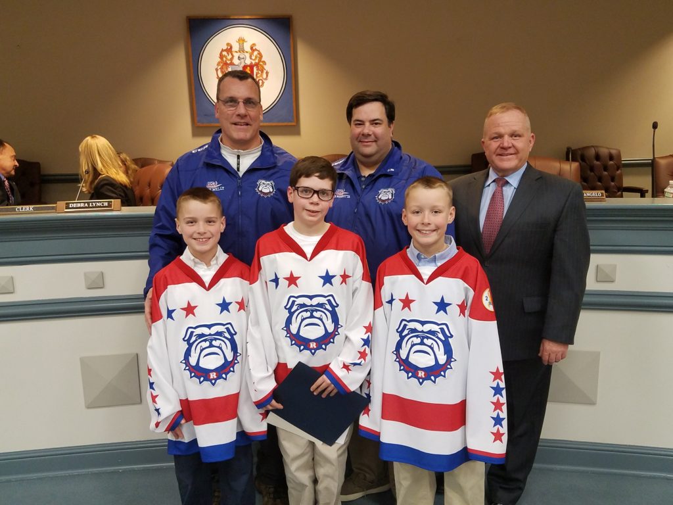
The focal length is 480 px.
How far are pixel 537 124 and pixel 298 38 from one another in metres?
2.89

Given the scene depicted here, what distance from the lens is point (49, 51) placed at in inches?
197

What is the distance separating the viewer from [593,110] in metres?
5.48

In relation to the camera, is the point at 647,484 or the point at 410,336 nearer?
the point at 410,336

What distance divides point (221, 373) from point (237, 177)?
67cm

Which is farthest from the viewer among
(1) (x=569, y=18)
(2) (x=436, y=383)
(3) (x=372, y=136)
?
(1) (x=569, y=18)

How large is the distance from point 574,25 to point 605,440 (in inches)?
194

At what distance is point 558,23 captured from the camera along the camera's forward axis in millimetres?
5289

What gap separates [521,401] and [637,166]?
5044 mm

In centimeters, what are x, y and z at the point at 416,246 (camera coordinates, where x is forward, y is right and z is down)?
(145, 24, -2)

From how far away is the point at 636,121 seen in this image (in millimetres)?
5508

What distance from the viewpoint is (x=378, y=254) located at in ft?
5.50

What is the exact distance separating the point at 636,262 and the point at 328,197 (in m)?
1.28

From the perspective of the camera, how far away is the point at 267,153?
1.71 metres

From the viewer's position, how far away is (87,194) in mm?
3035

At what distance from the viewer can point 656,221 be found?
1810 mm

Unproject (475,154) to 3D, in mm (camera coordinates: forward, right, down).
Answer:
(5254, 1529, -1073)

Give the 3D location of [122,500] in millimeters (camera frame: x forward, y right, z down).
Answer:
(1854, -830, 963)

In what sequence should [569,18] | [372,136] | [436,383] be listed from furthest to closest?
1. [569,18]
2. [372,136]
3. [436,383]

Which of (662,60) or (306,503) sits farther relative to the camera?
(662,60)

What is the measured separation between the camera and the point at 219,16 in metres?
5.00

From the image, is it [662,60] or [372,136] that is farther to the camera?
[662,60]

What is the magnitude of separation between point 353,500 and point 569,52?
5387 millimetres
